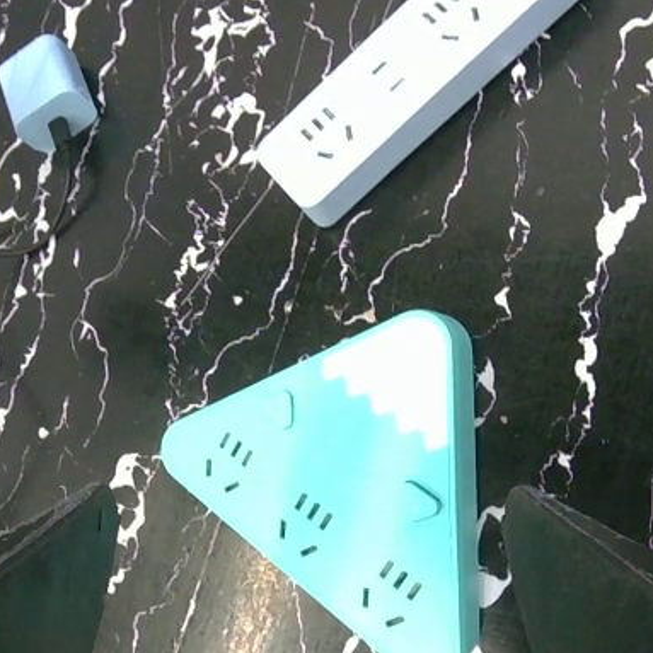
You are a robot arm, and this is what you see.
Making a two-panel strip of the white power strip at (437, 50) and the pale blue plug arranged as they are in the photo, which panel goes on the left, the white power strip or the pale blue plug?
the pale blue plug
If the white power strip slid straight away from the gripper, which way would it move across this image, right or left?
right
If this image were a map with north pointing down, which of the pale blue plug or the teal triangular socket block at (338, 466) would lie further north?
the teal triangular socket block
If you stood in front of the camera looking at it, would the pale blue plug be on your right?
yes
Printing this photo line by line beginning at the top, would the pale blue plug start printing earlier than the teal triangular socket block at (338, 466)?
yes
